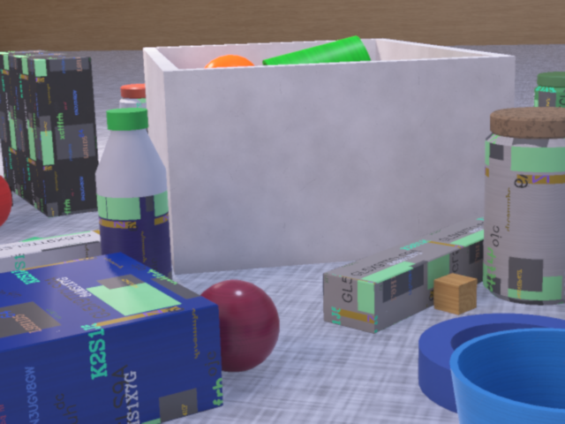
Question: Judging from the image, how far is the cube at column 455, row 294 from the bottle at column 133, row 193? Round it. Reply in plain English.
Answer: About 9in, straight-line.

Question: Next: the box at column 49, row 130 or the bottle at column 133, row 193, which is closer to the camera? Reply in plain English.
Answer: Closer: the bottle

Question: Which is further off, the spot at column 501, row 98 or the ball at column 244, row 323? Reply in plain English.
Answer: The spot at column 501, row 98 is further away.

Question: What depth would a depth sensor at the camera report for the spot at column 321, row 19? Round it. Reply in plain English.
Answer: The camera is 164in from the spot at column 321, row 19.

Question: What's the spatial distance between the box at column 49, row 130 and the ball at column 244, row 323? Round it. Reply in plain English.
Answer: Estimated: 21in.

Question: Which of these two is further from the camera: the cube at column 455, row 294, the spot at column 92, row 139? Reply in plain English.
Answer: The spot at column 92, row 139 is the farther one.

Question: For this image, determine the depth of the spot at column 529, row 291. Round it. Reply in plain English.
Answer: It's about 27in away.

Question: What is the depth separation between the spot at column 326, row 230 and the spot at column 237, row 64, the farther of the two? Round it. Reply in plain English.
Answer: Something like 9in.

